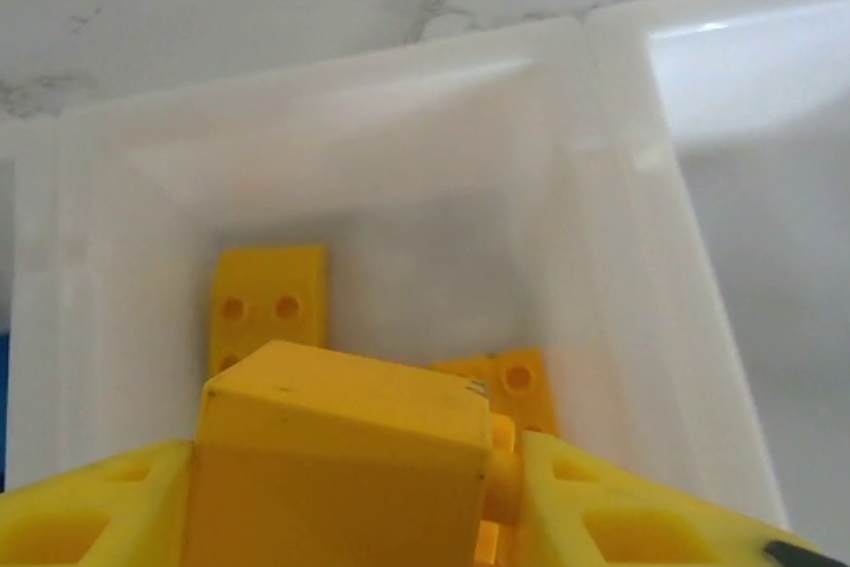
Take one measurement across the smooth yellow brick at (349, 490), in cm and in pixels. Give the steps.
Real size ~ 3.8 cm
Endpoints: (191, 473), (483, 505)
Size in the image = sqrt((483 - 191)**2 + (505 - 473)**2) = 294 px
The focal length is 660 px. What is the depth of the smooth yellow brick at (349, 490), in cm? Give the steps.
Depth = focal length * real size / size in the image = 660 * 3.8 / 294 = 8.5 cm
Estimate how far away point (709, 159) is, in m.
0.202
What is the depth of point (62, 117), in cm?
15.3
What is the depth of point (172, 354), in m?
0.173
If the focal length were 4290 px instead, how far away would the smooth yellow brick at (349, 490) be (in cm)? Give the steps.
Depth = focal length * real size / size in the image = 4290 * 3.8 / 294 = 55.4 cm
